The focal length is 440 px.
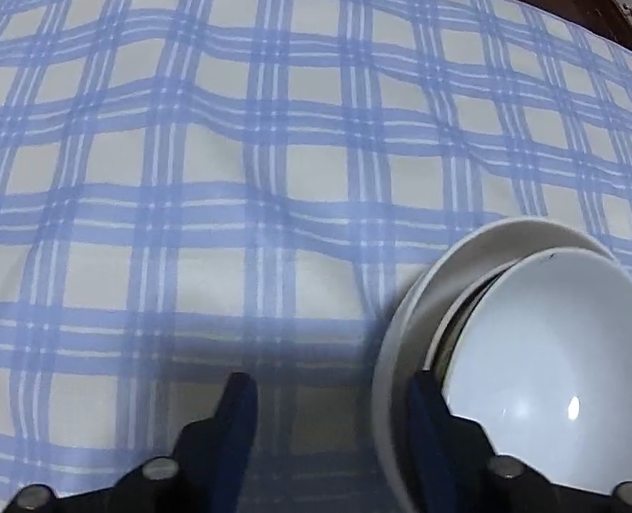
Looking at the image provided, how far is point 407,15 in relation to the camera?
257mm

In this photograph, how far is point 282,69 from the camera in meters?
0.222

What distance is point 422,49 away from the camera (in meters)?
0.248

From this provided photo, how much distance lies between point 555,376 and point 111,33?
10.99 inches

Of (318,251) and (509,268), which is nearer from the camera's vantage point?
(509,268)

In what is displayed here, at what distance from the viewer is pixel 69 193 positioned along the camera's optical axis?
17.7 centimetres

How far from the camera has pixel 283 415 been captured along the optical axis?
0.166 m

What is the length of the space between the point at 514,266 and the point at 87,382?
162 millimetres

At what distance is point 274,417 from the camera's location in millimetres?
165

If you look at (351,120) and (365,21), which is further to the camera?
(365,21)

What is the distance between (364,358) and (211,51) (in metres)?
0.176

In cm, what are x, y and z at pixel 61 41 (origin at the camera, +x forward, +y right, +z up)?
(21.0, -15.3, 12.9)

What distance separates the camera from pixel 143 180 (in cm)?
18.5

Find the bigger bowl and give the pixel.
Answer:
(439, 264)

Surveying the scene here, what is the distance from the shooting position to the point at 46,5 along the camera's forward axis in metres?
0.219

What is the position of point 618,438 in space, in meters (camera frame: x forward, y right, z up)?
(0.134, 0.119, -0.071)

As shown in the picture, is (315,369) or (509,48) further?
(509,48)
